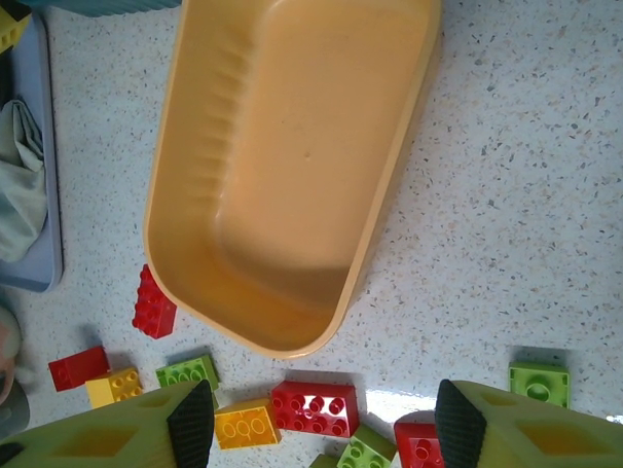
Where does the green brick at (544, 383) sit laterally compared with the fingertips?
Right by 5.1 in.
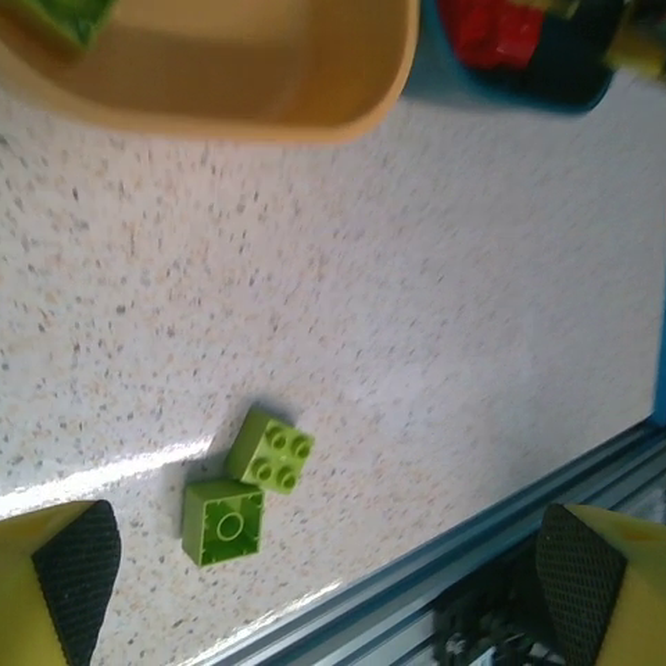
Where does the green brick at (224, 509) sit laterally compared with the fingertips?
Left by 1.9 in.
